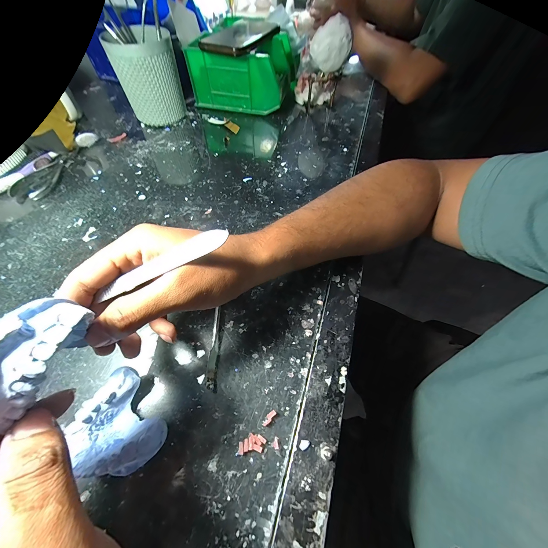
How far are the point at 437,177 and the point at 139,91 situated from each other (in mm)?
441

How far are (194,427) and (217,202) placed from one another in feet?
0.841

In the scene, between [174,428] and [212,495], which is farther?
[174,428]

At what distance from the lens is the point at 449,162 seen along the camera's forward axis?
264mm

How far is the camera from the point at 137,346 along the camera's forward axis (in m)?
0.172

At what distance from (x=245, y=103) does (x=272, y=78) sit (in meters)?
0.067

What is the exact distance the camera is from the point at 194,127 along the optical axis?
422 millimetres

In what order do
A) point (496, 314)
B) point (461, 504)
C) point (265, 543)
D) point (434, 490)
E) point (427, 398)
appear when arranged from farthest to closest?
1. point (496, 314)
2. point (427, 398)
3. point (434, 490)
4. point (461, 504)
5. point (265, 543)

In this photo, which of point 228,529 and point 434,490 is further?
point 434,490

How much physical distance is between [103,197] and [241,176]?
0.627 ft

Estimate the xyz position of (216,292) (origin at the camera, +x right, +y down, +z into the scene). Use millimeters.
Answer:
(-40, 13, 163)

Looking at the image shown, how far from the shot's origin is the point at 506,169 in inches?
8.52

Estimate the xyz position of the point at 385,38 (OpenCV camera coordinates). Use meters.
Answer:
(0.238, -0.502, 0.502)

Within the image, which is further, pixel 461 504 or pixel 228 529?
pixel 461 504

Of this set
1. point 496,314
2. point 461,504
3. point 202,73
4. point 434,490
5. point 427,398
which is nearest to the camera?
point 461,504

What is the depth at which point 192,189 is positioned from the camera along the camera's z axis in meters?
0.332

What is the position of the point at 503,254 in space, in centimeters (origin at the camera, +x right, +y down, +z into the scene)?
(21.9, -1.9, 22.5)

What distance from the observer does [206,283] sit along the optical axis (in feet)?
0.515

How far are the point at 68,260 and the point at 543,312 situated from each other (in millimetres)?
474

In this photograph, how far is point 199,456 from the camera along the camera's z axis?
0.570 ft

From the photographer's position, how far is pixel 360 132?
0.412 metres

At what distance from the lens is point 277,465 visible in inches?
6.78

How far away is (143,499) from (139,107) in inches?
19.94
